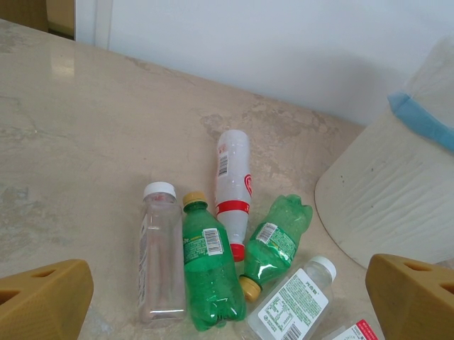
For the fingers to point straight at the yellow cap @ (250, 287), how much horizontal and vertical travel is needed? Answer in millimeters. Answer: It needs 29mm to the right and 199mm down.
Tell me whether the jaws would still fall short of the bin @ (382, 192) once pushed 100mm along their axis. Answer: Yes
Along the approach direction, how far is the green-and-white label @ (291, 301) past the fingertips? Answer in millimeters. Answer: Estimated 156mm.
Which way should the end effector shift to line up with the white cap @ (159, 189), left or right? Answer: That's left.
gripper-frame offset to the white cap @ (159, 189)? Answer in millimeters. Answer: The fingertips will meet the white cap @ (159, 189) after a gripper-frame move of 81mm to the left, 100mm down and 224mm forward.
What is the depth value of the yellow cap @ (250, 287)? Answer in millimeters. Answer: The depth is 327mm.
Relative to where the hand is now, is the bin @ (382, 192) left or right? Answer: Right, I think.
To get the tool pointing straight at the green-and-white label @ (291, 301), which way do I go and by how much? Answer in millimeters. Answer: 79mm to the right and 214mm down should do it.
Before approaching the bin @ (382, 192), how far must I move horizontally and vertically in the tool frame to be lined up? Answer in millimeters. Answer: The sideways and vertical offset from the gripper's axis to the bin @ (382, 192) is 204mm to the right and 114mm down.
